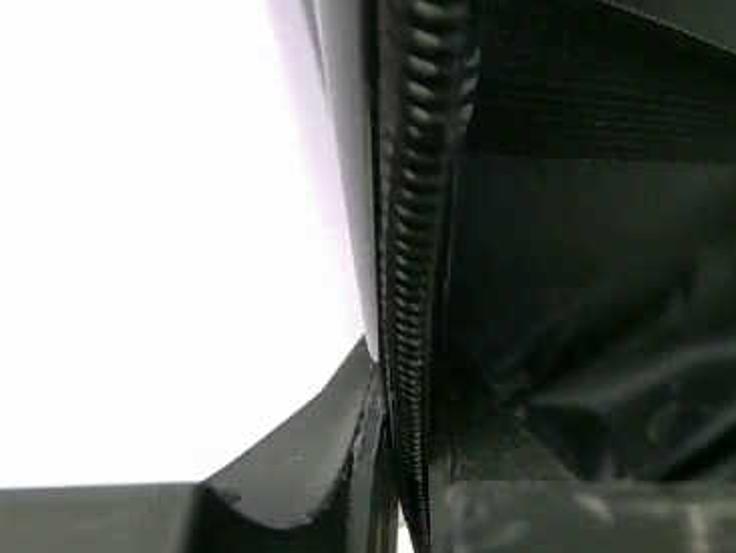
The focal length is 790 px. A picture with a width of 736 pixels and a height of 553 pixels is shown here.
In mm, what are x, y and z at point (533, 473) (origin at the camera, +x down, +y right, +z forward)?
(21, 18, 83)

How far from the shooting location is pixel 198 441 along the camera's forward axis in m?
0.39

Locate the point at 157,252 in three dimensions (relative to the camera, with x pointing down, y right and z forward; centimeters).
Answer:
(-0.9, -7.7, 30.1)

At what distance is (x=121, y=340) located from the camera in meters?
0.33

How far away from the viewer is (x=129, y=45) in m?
0.24

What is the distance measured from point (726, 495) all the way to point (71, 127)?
0.26 meters

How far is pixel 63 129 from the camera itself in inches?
10.12

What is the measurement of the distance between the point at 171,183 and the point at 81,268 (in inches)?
1.90

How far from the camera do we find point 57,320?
1.027 feet

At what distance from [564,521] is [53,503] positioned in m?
0.02

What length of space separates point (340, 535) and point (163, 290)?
0.25 meters

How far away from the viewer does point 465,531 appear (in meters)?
0.04

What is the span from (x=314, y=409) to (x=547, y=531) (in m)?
0.08

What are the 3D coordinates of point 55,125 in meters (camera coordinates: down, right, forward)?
(-0.047, -0.097, 0.256)

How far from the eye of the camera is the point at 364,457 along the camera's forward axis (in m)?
0.09

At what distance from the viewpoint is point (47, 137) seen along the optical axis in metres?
0.26

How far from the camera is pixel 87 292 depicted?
305 millimetres
